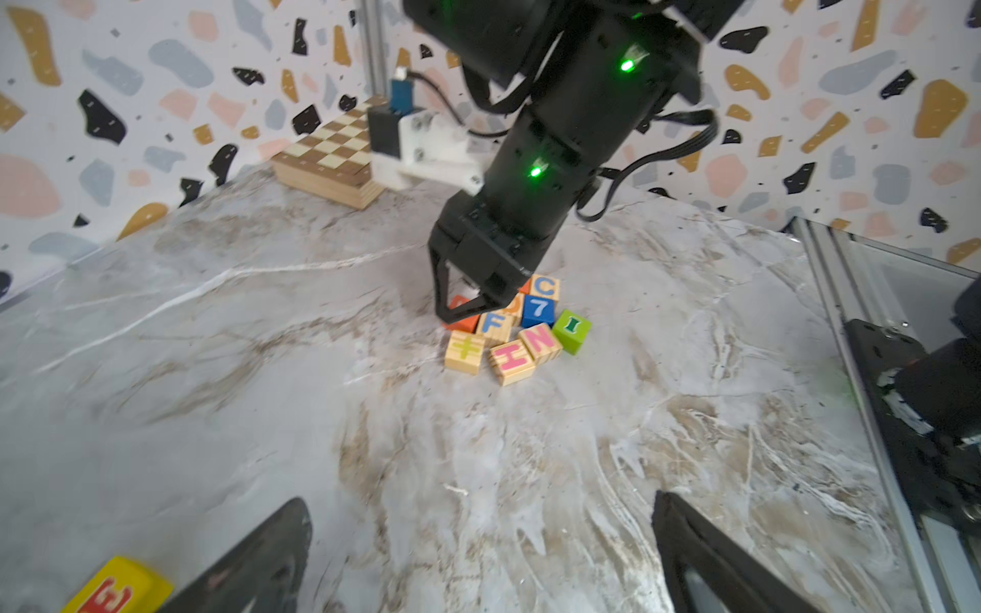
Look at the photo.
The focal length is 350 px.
Moving the chessboard located at (325, 164) horizontally to reach the block located at (512, 362): right or left?
Options: right | left
right
What lateral direction should the gripper take to retreat from the cube located at (465, 350)?
Options: left | right
right
Which way, up or down in the image, would the chessboard located at (325, 164) have to slide to end up at the cube located at (465, 350)?
Options: down | up
down
Given the block located at (512, 362), is the chessboard located at (325, 164) down or up from it in the picture?
Options: down | up
up
